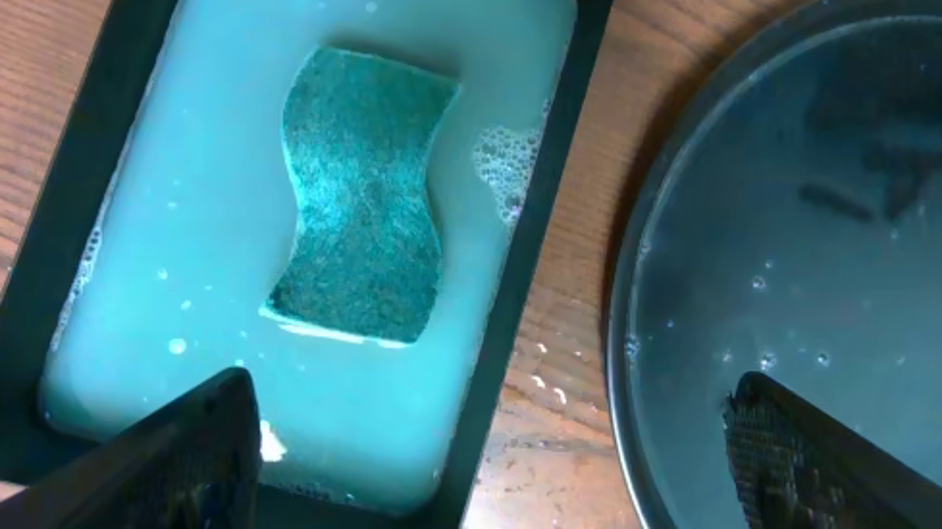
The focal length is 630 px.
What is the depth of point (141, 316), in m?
0.26
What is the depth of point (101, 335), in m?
0.26
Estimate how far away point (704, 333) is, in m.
0.30
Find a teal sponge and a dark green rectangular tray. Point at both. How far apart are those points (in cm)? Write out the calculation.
Teal sponge: at (365, 193), depth ~ 25.4 cm
Dark green rectangular tray: at (106, 89), depth ~ 24.5 cm
Gap across the image ~ 10.9 cm
Depth gap = 25.4 - 24.5 = 0.9 cm
Straight-line distance = sqrt(gap across the image**2 + depth gap**2) = sqrt(10.9**2 + 0.9**2) = 10.9 cm
